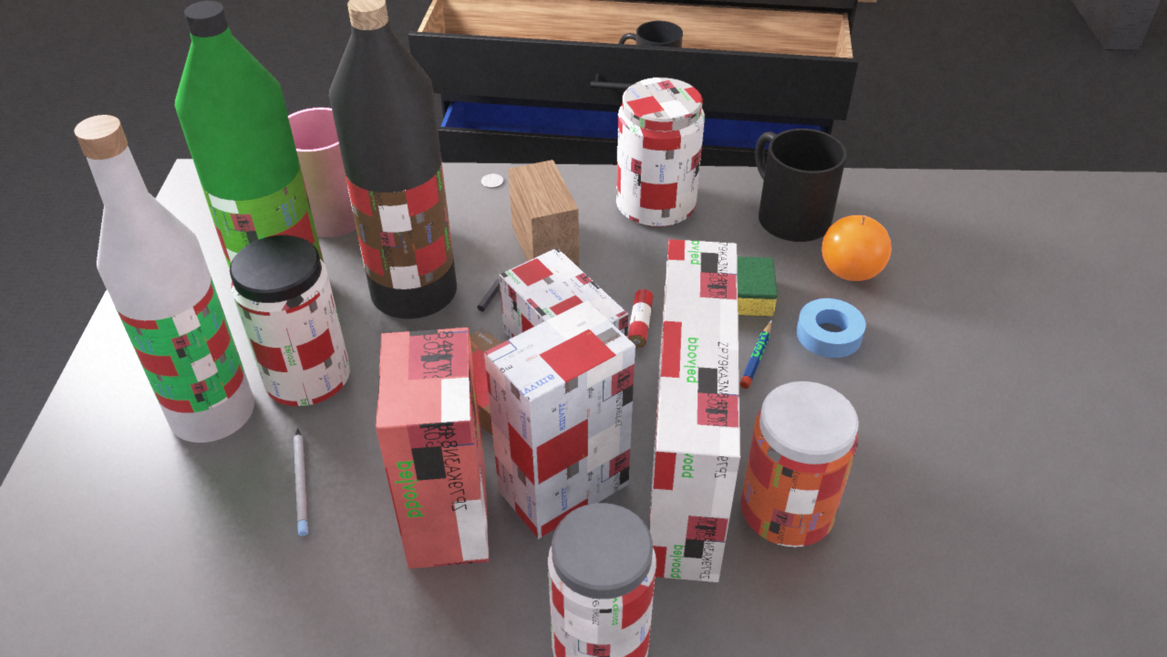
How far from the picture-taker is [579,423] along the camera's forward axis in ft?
2.45

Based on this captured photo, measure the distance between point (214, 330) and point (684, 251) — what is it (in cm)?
39.0

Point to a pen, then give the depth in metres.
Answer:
(300, 484), 0.839 metres

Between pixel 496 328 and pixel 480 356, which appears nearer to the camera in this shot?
pixel 480 356

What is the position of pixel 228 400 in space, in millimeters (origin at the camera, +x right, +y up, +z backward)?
(-307, -62, -866)

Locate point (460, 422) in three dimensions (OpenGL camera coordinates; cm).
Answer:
(-8.2, -6.3, -67.3)

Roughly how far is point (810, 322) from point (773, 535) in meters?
0.25

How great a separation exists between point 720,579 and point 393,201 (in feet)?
1.41

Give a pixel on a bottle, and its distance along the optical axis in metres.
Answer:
[164,296], 0.764 metres

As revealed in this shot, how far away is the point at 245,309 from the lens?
0.83m

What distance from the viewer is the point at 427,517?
74.5cm

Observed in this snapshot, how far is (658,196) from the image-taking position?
105.7 centimetres

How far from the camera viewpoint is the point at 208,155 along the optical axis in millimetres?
845

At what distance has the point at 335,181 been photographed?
1037 mm

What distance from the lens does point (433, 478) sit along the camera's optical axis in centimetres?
71.2

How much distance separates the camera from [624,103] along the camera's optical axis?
1019 mm

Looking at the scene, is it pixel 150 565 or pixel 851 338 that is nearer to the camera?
pixel 150 565

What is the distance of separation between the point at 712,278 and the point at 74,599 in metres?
0.56

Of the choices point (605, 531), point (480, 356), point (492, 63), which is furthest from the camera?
point (492, 63)
